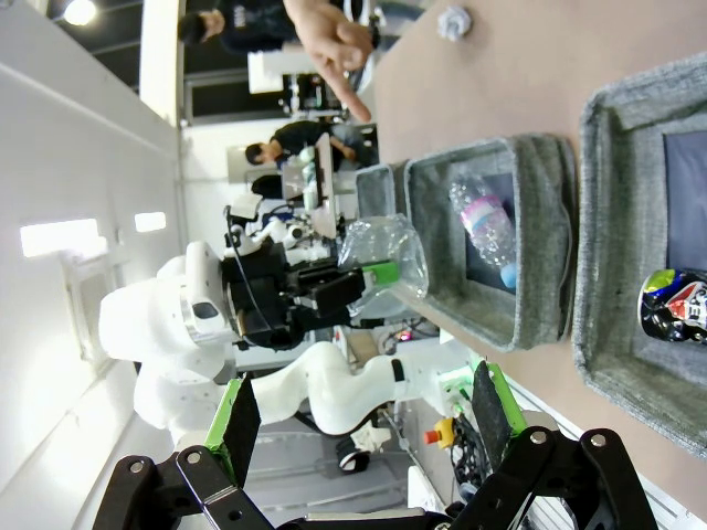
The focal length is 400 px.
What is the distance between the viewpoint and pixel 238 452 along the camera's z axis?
4.38 inches

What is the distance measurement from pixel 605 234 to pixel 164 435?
3.957 metres

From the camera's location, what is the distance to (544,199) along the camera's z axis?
13.93 inches

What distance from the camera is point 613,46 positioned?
26.2cm

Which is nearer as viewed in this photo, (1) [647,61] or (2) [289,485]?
(1) [647,61]

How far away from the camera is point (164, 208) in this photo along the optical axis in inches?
189.07

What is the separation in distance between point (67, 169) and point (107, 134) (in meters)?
0.960

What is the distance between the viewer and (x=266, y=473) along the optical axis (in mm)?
3838

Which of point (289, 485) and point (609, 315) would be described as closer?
point (609, 315)

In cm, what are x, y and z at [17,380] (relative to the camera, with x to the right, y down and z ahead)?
(-168.0, 53.4, 149.2)

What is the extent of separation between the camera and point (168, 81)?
16.990ft

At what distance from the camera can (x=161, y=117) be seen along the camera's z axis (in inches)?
204.50

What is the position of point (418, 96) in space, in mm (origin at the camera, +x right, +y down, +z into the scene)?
(132, -344, 725)

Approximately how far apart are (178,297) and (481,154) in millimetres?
400

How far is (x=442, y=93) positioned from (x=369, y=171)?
0.304 metres

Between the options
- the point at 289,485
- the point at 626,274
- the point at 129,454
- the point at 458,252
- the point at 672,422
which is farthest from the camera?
the point at 289,485

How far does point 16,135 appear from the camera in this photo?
1.672 metres

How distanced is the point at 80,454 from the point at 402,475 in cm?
294.4

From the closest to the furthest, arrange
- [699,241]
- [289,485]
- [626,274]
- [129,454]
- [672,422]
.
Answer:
[672,422]
[699,241]
[626,274]
[129,454]
[289,485]

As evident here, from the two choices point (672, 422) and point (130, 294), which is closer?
point (672, 422)

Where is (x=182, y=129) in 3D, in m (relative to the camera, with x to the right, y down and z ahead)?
(-2.556, -2.216, 5.570)

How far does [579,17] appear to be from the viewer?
29.0 cm

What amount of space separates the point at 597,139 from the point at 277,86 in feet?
17.956
